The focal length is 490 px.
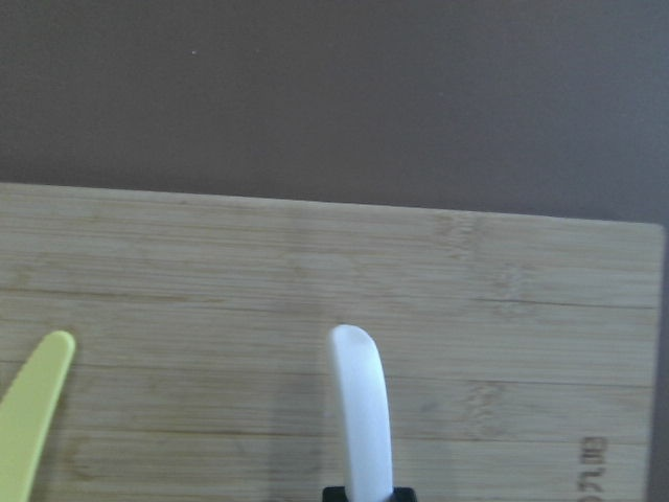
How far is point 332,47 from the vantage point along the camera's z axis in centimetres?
20.0

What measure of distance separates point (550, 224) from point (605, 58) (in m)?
0.083

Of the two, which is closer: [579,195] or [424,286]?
[424,286]

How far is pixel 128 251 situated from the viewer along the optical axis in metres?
0.175

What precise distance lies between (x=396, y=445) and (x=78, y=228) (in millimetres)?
140

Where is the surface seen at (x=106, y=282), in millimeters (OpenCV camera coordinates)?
(-82, 10, 174)

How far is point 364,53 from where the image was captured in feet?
0.660

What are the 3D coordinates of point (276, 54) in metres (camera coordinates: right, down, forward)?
(-0.024, -0.081, 0.198)

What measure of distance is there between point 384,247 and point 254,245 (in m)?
0.048

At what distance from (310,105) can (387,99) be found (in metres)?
0.032

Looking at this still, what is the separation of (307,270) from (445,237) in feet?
0.177

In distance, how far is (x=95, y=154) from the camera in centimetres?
19.1

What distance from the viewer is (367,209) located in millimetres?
183

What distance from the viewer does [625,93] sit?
210 millimetres

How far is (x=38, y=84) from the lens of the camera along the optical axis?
19.1cm

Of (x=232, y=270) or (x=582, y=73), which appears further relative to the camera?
(x=582, y=73)

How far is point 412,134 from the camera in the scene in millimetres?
202

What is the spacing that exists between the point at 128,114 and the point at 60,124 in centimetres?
2.6

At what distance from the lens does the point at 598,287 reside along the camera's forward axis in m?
0.188

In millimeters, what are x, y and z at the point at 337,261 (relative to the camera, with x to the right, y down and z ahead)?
(1, 3, 182)
